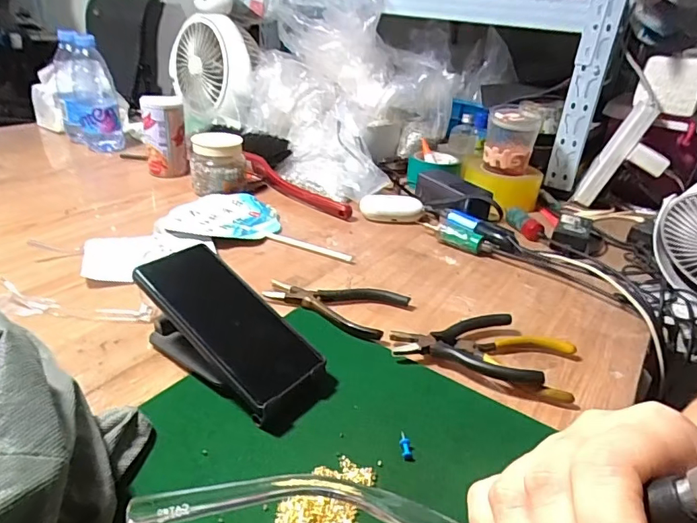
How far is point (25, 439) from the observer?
0.218 meters

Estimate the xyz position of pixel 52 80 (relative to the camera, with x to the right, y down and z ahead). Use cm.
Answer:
(-58.1, -35.6, 95.9)

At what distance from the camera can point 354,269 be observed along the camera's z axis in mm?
574

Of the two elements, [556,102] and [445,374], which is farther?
[556,102]

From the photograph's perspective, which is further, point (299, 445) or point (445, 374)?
point (445, 374)

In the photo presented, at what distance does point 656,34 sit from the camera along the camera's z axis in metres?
0.983

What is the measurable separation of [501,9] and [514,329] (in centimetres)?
58.0

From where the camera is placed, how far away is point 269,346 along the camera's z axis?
0.391 m

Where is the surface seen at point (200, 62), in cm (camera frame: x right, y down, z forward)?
(-30.6, -41.1, 100.8)

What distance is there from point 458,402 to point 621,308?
265mm

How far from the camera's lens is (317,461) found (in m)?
0.335

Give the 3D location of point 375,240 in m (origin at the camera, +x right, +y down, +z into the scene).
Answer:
(0.036, -0.029, 0.664)

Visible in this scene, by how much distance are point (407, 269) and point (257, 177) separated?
36.2cm

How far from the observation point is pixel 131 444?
0.322 meters

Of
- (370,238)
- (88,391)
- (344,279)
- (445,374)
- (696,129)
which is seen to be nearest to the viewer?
(88,391)

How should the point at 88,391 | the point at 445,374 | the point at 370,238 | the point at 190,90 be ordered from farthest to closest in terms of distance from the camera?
1. the point at 190,90
2. the point at 370,238
3. the point at 445,374
4. the point at 88,391

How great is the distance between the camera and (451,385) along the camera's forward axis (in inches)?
16.14

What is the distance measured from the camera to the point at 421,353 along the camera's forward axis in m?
0.430

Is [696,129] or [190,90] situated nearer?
[696,129]

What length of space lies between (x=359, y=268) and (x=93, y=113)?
620 millimetres

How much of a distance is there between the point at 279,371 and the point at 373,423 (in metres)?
0.082

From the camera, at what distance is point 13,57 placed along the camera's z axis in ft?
6.838

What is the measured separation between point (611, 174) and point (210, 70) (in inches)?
30.91
